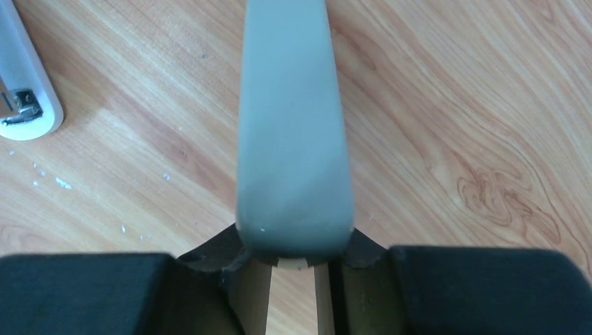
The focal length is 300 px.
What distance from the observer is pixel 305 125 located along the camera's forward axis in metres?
0.077

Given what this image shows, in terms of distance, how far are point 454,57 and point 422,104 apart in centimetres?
2.7

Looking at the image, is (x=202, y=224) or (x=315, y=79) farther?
(x=202, y=224)

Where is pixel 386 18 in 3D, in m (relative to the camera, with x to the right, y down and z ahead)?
(0.045, -0.071, 0.143)

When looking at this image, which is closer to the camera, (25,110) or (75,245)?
(25,110)

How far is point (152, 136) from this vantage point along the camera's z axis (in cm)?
15.1

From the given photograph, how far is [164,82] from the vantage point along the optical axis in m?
0.145

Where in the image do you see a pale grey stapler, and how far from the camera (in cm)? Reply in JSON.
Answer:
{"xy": [292, 118], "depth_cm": 7.8}

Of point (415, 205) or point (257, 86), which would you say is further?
point (415, 205)

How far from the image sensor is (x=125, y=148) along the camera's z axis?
152 mm

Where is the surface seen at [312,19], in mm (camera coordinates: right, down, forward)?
(6, -48, 97)

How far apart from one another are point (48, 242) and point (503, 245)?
10.43 inches

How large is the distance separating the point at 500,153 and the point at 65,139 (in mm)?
230

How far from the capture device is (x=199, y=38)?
0.461 ft

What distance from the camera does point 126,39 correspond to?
13.9 centimetres

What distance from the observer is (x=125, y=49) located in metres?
0.140

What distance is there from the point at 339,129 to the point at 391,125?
89 millimetres

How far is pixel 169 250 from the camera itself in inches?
6.66
